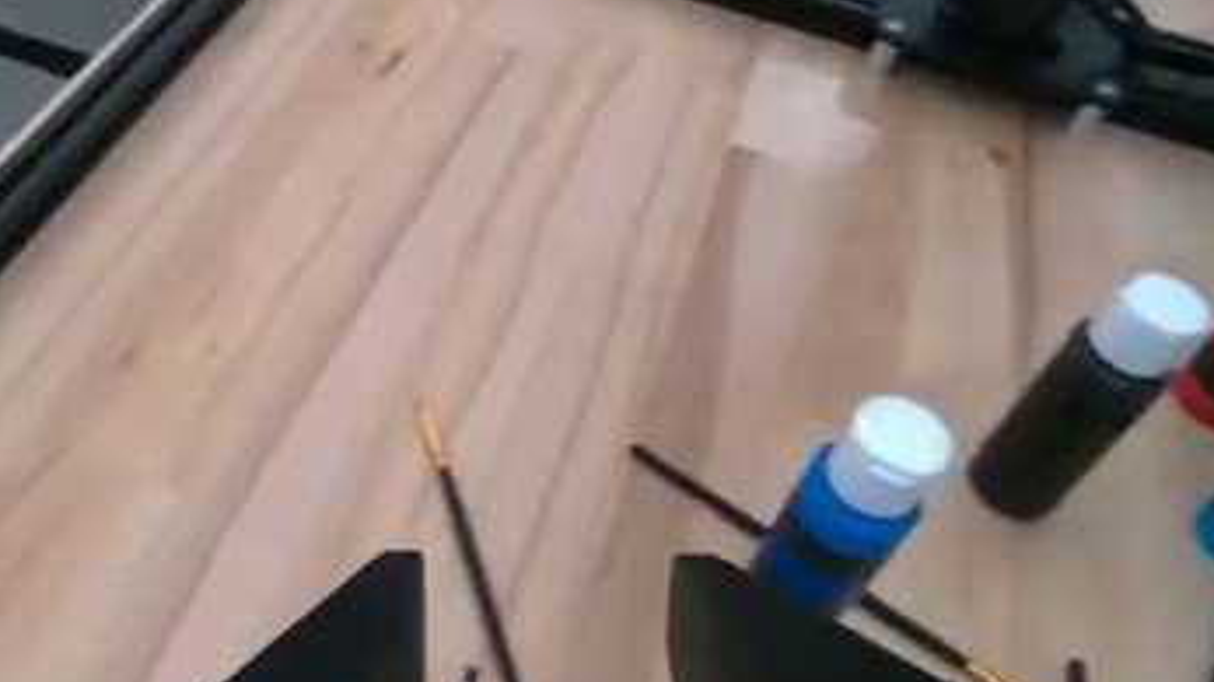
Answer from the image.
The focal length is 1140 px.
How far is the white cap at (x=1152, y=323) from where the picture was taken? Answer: It's roughly 34.4 cm from the lens.
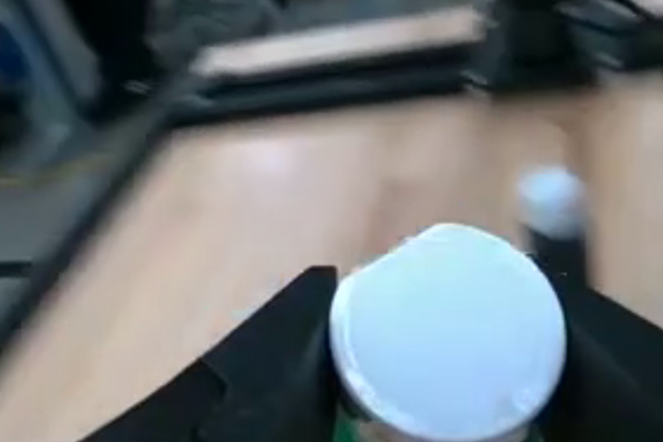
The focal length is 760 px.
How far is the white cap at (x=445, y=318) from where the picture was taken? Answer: It's roughly 8.6 cm from the lens.
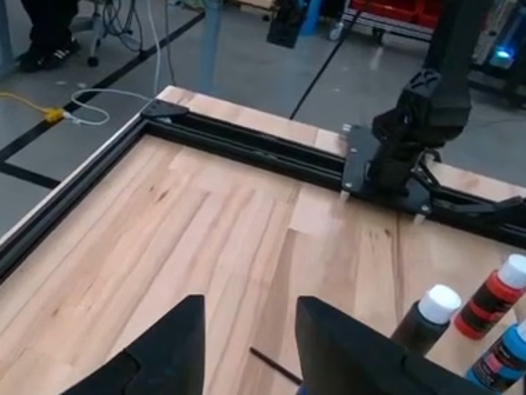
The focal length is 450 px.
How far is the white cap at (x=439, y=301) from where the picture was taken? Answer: It's roughly 36.9 cm from the lens.
